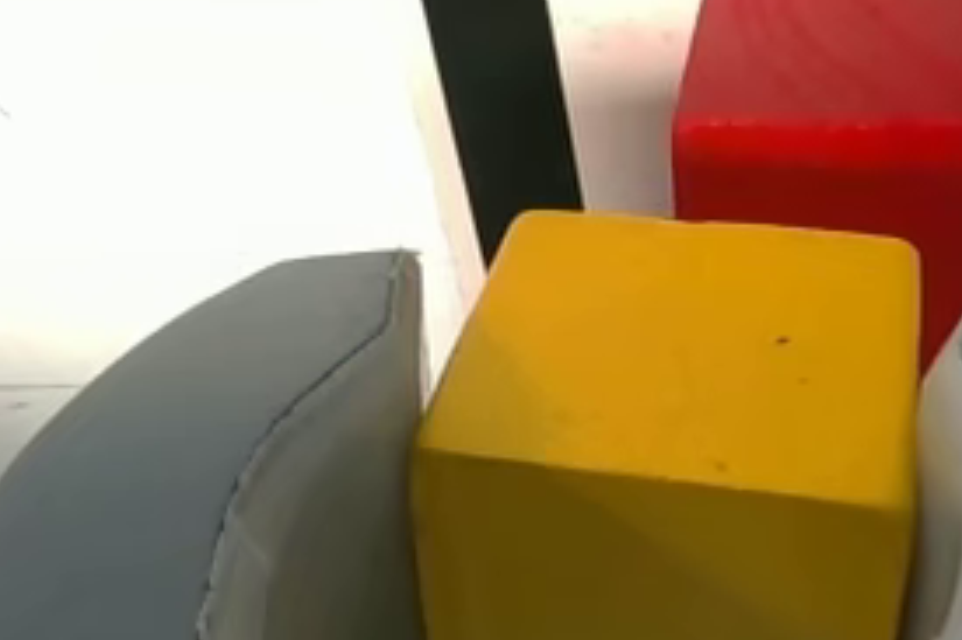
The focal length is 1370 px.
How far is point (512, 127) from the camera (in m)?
0.206
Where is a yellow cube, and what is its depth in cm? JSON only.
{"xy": [666, 501], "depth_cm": 10.2}
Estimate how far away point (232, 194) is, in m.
0.226
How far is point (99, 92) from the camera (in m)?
0.220
